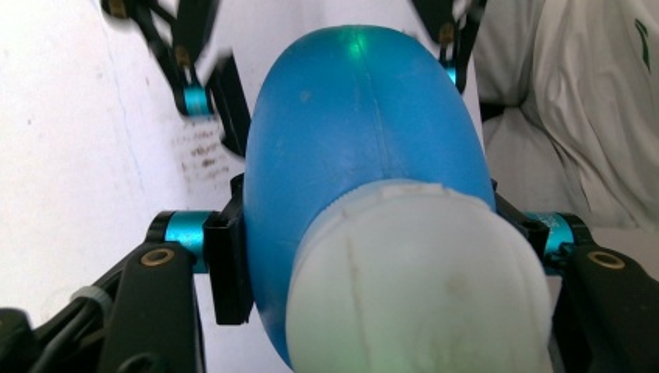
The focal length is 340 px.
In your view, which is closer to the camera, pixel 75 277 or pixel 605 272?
pixel 605 272

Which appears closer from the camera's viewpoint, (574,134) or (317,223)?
(317,223)

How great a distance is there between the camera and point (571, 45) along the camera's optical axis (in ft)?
1.194

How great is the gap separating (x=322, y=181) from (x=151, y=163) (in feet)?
0.861

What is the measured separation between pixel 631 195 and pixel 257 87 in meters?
0.420

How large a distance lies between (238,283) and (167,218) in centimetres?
2.6

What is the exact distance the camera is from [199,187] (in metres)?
0.291

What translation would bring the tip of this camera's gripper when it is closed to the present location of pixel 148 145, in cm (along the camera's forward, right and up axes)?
(17.2, -16.4, 4.3)

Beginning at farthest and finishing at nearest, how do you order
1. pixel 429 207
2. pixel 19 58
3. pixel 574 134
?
pixel 574 134, pixel 19 58, pixel 429 207

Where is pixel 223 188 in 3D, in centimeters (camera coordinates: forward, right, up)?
(29.2, -9.2, -0.2)

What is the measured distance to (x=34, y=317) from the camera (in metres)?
0.299

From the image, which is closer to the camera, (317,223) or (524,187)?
(317,223)

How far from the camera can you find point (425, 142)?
78 millimetres

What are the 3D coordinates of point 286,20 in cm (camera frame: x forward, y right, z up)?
(27.9, -3.6, 13.7)

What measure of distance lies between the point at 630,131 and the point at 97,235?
0.524 metres

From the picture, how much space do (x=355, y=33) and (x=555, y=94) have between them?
38.6cm

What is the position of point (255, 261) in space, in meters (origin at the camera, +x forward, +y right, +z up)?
(0.082, -0.018, -0.018)

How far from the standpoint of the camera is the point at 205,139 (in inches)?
11.29

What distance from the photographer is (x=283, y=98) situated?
0.084m

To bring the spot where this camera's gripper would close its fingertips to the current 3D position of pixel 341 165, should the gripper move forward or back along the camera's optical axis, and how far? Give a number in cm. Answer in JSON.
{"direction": "back", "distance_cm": 3.9}

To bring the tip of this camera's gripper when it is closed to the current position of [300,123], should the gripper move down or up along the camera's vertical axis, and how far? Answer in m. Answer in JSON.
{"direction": "up", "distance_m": 0.022}

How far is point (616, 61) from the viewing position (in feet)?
1.118

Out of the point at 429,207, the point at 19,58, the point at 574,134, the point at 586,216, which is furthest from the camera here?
the point at 586,216

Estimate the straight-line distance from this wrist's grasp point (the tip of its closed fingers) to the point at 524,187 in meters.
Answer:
0.377

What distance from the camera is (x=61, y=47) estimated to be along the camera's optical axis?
276 millimetres

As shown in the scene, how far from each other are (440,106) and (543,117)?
399 millimetres

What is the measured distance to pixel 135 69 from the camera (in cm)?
27.9
